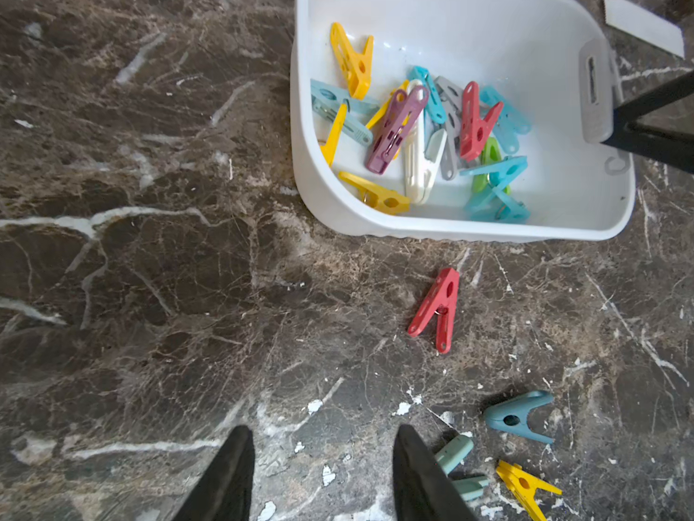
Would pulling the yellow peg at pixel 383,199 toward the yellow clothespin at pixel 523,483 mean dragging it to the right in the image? Yes.
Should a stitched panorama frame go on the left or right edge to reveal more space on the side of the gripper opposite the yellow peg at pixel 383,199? Left.
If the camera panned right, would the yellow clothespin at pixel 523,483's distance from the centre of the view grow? No.
